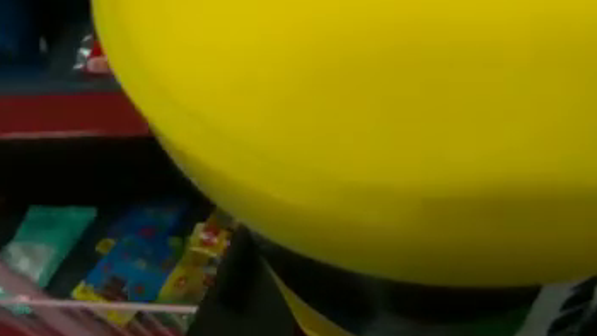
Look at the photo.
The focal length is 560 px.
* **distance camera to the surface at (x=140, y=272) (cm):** 88.5
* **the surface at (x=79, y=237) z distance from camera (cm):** 96.7
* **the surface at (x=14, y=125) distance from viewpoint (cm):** 56.0
